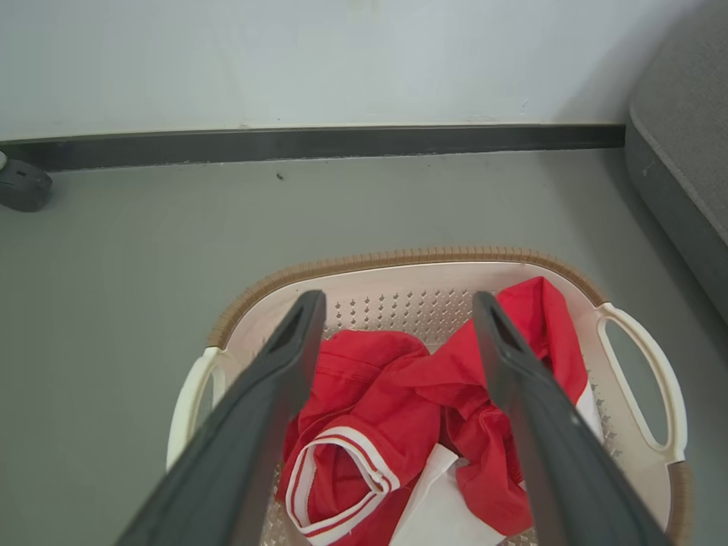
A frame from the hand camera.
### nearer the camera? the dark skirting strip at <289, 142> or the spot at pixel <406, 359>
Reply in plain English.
Comparing the dark skirting strip at <289, 142> and the spot at pixel <406, 359>, the smaller distance from the camera belongs to the spot at pixel <406, 359>.

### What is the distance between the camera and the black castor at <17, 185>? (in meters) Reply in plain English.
Relative to the camera, the black castor at <17, 185> sits at a depth of 0.456 m.

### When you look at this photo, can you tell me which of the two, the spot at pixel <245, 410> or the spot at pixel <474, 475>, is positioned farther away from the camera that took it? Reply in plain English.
When the spot at pixel <245, 410> and the spot at pixel <474, 475> are compared by camera distance, the farther is the spot at pixel <474, 475>.

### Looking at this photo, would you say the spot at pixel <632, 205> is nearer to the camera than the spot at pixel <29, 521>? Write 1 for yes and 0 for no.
0

